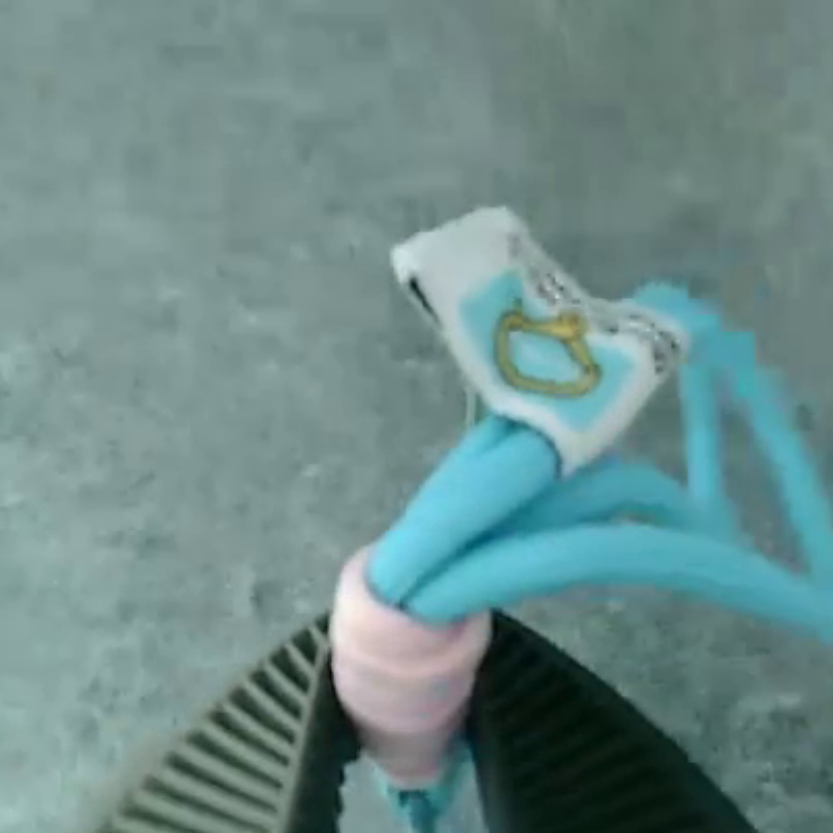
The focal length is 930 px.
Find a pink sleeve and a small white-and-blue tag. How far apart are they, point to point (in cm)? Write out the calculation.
Pink sleeve: pixel (400, 672), depth ~ 10.0 cm
Small white-and-blue tag: pixel (541, 342), depth ~ 9.4 cm
Offset across the image ~ 3.7 cm
Depth offset = 10.0 - 9.4 = 0.6 cm
Total distance = sqrt(offset across the image**2 + depth offset**2) = sqrt(3.7**2 + 0.6**2) = 3.7 cm
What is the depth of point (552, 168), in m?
0.192
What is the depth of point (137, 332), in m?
0.198
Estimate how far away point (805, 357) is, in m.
0.190
